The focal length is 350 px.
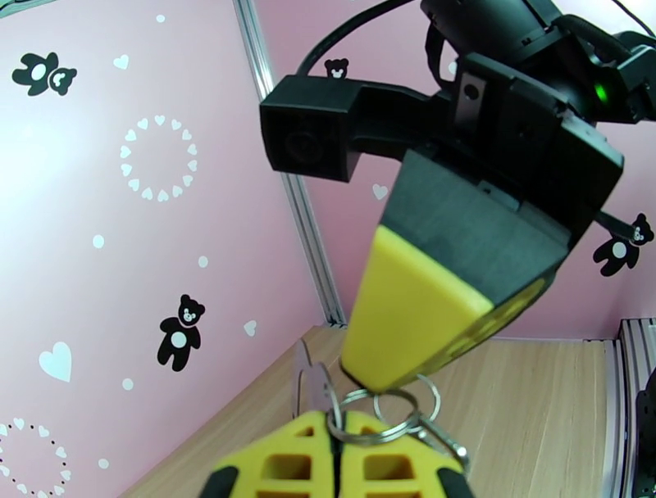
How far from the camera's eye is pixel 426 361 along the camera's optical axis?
0.079 meters

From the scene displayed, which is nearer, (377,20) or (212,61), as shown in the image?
(377,20)

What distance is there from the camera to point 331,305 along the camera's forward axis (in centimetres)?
93.2

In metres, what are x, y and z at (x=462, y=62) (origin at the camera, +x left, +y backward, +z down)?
(-0.039, -0.088, -0.060)

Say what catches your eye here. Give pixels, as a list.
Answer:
- keyring (386, 412)

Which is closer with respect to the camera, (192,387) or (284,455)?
(284,455)

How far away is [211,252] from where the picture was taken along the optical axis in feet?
2.223

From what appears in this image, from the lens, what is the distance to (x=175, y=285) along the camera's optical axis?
60.7 cm

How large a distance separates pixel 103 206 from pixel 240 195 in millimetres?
323

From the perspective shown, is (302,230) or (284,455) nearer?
(284,455)

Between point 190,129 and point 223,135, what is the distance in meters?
0.088

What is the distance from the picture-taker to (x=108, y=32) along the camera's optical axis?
0.448m

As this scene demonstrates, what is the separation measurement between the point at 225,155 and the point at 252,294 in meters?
0.317

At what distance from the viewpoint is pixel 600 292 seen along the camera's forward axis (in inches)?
20.23

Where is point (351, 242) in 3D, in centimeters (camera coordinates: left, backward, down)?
(-3.7, -83.6, -3.5)

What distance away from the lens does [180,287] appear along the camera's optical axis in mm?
616

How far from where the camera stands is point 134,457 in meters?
0.472

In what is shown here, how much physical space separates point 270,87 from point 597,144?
33.46 inches
